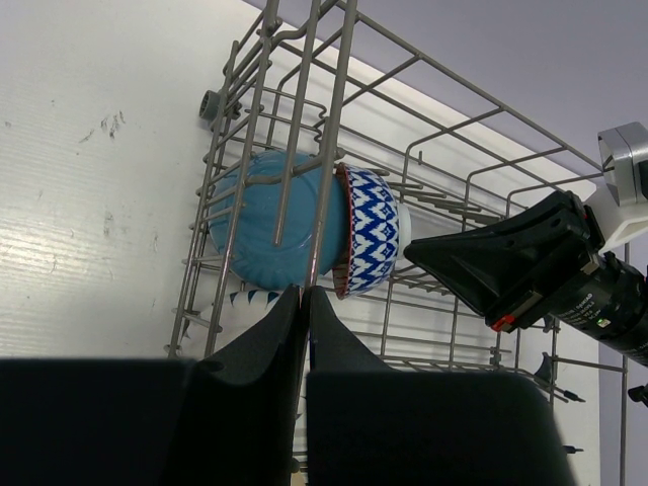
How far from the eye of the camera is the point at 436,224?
1.735ft

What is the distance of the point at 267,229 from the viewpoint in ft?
0.943

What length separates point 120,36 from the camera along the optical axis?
0.349 metres

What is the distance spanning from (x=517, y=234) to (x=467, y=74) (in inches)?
12.01

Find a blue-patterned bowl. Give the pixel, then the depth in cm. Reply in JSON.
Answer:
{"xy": [374, 238], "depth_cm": 29.0}

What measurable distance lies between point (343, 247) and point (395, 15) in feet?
0.910

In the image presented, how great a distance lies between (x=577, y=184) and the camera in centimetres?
75.2

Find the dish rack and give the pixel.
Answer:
(336, 101)

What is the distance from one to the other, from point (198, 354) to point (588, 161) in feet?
1.497

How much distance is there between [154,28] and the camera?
1.196 feet

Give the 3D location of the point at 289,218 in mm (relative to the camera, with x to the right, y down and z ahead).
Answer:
(-24, -20, 287)

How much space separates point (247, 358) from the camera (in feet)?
0.259

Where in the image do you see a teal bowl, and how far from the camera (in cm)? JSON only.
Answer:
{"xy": [258, 228], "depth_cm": 28.8}

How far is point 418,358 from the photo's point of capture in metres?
0.466

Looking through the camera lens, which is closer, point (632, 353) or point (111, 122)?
point (632, 353)

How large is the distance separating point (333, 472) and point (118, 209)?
0.357 meters

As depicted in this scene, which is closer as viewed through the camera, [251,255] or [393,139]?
[251,255]

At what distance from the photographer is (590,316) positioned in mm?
282

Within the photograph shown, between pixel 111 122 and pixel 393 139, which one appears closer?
pixel 111 122

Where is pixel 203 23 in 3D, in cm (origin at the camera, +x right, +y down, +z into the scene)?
(-11.9, -22.0, 39.0)
